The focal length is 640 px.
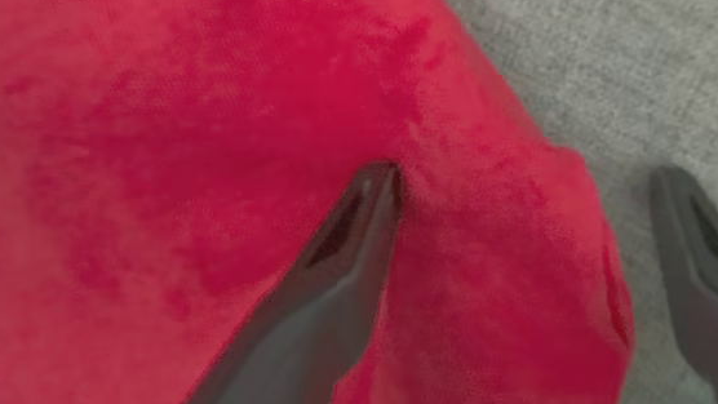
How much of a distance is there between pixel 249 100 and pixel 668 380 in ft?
0.27

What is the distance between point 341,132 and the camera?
10.9 cm

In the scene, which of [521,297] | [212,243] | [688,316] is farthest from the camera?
[212,243]

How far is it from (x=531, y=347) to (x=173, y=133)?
0.240 feet

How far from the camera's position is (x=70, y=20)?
124 mm

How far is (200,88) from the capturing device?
0.12 m

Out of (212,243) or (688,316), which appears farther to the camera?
(212,243)

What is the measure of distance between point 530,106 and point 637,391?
0.05 m

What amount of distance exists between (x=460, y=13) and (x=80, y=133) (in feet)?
0.24

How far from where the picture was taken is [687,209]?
81 millimetres

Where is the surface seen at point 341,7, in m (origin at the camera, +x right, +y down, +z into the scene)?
(-0.003, -0.031, 0.101)

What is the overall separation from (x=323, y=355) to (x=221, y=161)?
5.1cm

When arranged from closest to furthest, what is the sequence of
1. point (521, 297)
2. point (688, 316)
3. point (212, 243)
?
point (688, 316), point (521, 297), point (212, 243)

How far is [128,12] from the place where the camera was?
11.9 cm

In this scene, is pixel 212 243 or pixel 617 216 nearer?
pixel 617 216

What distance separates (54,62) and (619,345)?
10.9 centimetres

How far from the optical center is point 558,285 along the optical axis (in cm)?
9.4

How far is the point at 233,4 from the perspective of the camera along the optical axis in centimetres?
11.1

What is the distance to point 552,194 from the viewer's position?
0.09 meters

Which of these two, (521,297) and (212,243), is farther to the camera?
(212,243)

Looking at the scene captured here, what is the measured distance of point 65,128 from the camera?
0.13 metres

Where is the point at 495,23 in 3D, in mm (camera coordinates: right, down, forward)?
(21, -28, 95)

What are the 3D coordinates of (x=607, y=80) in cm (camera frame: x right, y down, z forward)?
(3.7, -1.8, 8.9)
